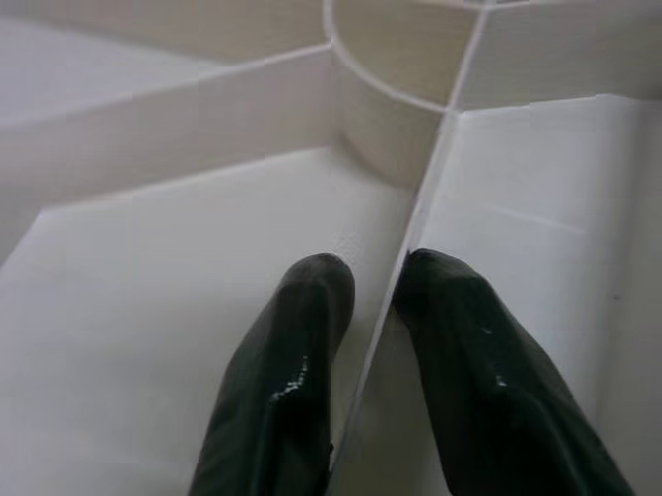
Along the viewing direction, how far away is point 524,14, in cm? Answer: Approximately 10.2 cm.
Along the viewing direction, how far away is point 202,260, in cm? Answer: Approximately 13.0 cm.
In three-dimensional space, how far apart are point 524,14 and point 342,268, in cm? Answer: Approximately 7.7 cm.
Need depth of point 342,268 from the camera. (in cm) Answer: Approximately 9.0 cm.
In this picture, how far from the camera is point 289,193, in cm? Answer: Approximately 13.2 cm.
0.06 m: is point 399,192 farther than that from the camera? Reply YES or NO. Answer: YES.
